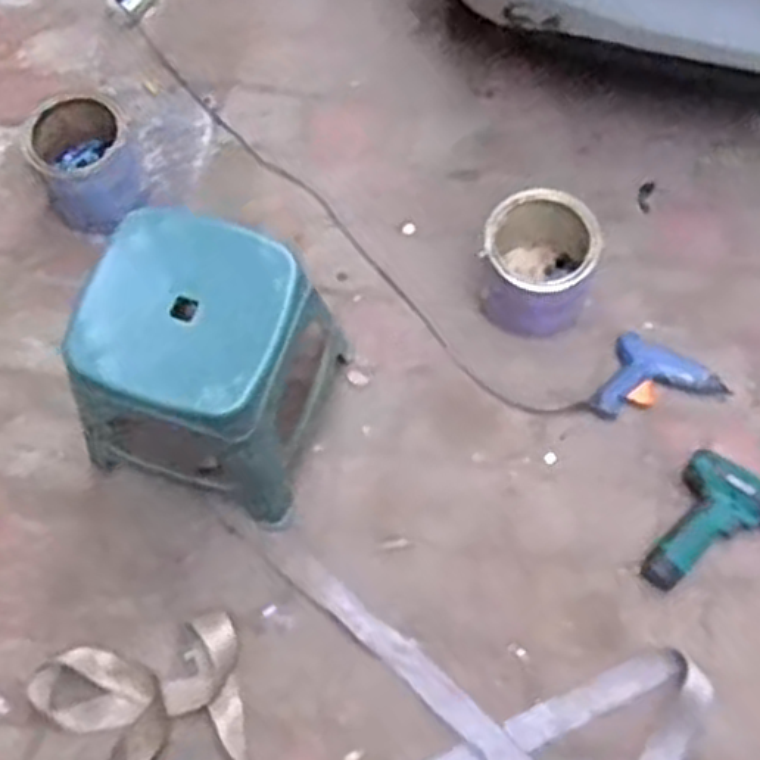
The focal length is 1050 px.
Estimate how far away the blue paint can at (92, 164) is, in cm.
159.3
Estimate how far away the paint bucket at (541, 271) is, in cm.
149.1
